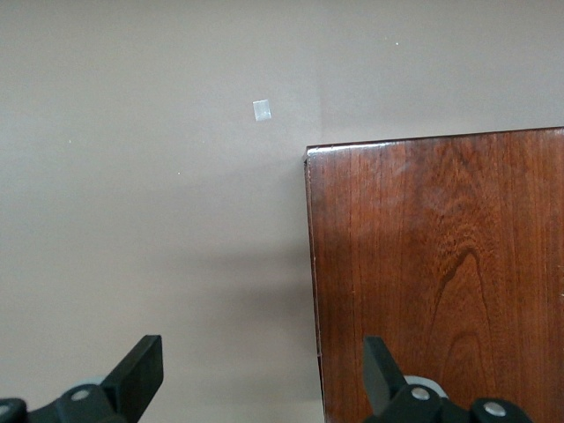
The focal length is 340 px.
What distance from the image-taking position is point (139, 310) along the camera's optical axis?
1.904 feet

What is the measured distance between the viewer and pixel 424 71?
0.522 meters

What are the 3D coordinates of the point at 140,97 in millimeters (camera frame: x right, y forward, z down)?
(-228, 537, -187)

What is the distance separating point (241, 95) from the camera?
1.748ft

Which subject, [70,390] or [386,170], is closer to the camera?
[70,390]

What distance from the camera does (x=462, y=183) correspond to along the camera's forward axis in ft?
1.104

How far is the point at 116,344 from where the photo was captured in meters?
0.589

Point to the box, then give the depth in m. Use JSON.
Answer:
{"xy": [423, 264], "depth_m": 0.348}

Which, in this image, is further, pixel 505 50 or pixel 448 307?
pixel 505 50

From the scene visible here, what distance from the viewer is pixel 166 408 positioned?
60.1cm

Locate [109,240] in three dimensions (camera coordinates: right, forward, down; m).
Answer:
(-0.292, 0.567, 0.041)

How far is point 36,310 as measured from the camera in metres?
0.586

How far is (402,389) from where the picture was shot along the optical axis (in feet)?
0.357

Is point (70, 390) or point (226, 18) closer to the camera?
point (70, 390)

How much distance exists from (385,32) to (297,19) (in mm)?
135

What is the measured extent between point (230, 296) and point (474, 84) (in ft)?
1.687

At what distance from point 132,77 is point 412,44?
1.435ft

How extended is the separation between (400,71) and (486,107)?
0.478 feet
